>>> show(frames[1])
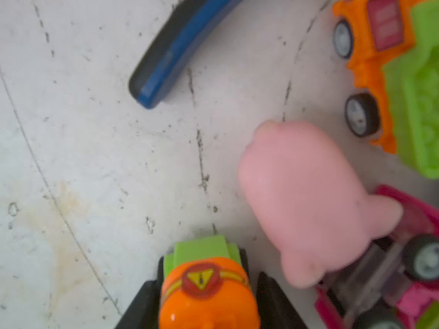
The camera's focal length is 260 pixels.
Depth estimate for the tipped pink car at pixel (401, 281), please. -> Depth: 2.9 inches.
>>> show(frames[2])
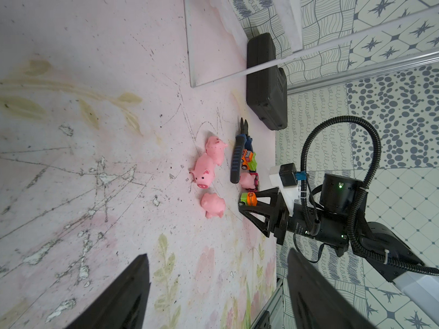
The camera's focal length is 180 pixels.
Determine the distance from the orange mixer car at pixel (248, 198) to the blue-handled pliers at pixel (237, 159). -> Roughly 3.4 inches.
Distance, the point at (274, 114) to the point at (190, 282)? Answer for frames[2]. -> Roughly 17.6 inches.
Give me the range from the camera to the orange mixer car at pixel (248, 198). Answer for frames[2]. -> I'd estimate 16.2 inches.
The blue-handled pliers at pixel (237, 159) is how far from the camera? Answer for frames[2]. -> Roughly 15.5 inches.
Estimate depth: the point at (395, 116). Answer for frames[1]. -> 2.8 inches, roughly.
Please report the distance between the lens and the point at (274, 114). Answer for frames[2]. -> Somewhere near 21.1 inches.
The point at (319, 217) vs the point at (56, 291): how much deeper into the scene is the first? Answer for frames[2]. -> Roughly 8.7 inches.
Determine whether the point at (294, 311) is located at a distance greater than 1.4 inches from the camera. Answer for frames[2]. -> yes
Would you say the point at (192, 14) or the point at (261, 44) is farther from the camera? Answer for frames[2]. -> The point at (261, 44), it's more distant.
